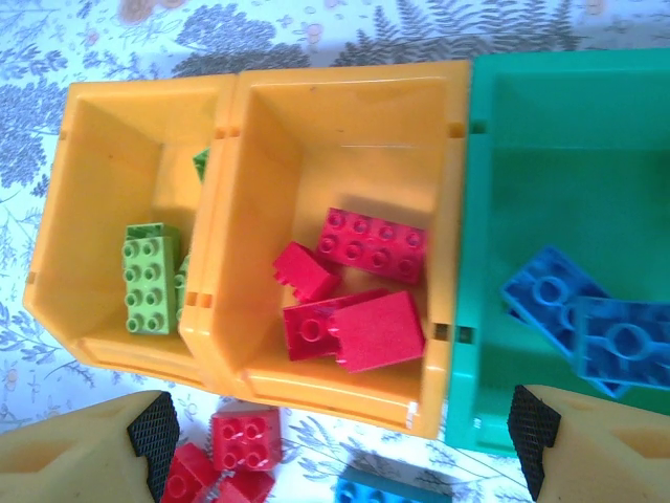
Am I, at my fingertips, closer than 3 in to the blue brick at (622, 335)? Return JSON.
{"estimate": false}
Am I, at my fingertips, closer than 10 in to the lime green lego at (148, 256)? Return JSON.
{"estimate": true}
